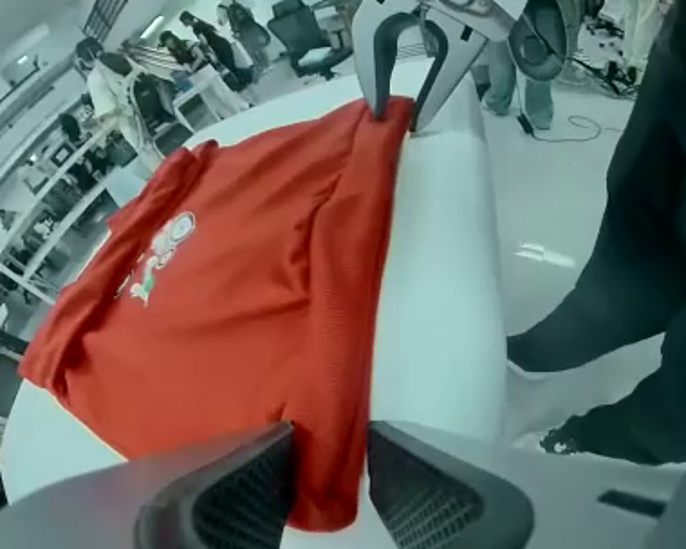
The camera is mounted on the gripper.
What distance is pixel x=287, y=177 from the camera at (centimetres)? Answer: ~23.9 cm
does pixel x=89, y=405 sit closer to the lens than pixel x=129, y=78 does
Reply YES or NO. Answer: YES
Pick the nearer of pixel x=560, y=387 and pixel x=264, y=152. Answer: pixel x=264, y=152
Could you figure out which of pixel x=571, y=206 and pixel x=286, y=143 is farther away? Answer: pixel x=571, y=206
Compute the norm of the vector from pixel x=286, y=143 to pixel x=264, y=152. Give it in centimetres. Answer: ~3.3 cm
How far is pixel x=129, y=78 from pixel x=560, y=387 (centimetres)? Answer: ~265.6 cm
